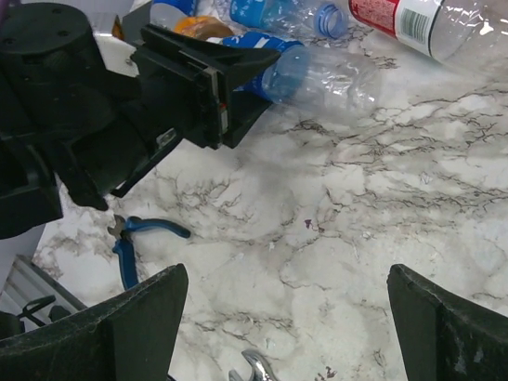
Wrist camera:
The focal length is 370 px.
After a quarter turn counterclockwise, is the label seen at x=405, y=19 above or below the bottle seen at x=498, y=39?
Below
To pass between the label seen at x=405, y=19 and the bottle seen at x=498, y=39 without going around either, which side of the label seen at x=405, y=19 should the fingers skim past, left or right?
Right
